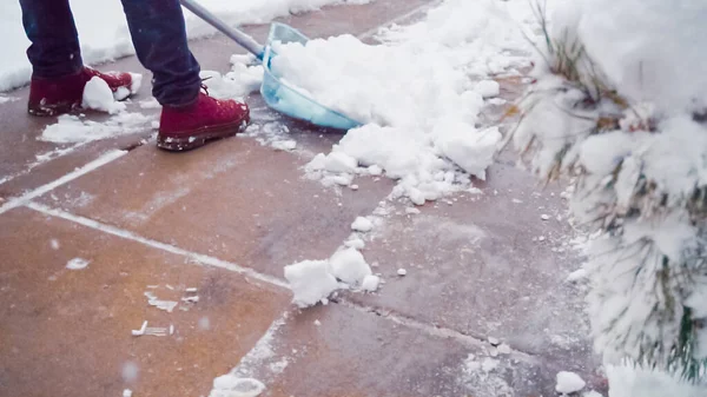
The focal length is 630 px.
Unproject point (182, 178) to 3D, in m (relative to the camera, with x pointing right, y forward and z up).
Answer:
(-0.59, 2.18, 0.07)

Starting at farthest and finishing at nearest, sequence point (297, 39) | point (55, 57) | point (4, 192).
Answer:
point (297, 39), point (55, 57), point (4, 192)

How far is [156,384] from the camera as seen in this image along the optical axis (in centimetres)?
135

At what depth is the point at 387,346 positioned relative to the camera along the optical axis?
148 cm

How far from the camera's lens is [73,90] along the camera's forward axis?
2625 mm

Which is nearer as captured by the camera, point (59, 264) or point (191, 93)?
point (59, 264)

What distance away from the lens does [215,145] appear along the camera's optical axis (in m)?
2.43

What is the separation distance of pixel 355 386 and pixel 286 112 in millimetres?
1477

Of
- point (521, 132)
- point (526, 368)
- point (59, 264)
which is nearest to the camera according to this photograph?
point (521, 132)

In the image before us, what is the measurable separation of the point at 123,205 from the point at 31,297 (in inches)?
18.9

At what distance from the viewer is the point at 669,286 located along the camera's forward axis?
84cm

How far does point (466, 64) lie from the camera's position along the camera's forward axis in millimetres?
3193

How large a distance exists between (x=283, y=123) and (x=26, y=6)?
3.54ft

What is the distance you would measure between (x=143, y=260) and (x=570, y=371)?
1138mm

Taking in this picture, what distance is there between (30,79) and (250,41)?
1072 millimetres

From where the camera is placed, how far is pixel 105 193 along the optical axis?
208cm

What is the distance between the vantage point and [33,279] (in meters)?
1.67

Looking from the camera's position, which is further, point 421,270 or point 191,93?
point 191,93

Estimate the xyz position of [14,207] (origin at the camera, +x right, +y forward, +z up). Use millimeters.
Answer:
(-1063, 1984, -30)

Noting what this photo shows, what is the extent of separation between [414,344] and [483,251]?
1.51 feet

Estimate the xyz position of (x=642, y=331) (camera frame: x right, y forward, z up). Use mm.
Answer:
(408, 892, -188)

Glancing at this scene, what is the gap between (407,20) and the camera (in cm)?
415

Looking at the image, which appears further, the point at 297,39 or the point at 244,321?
the point at 297,39
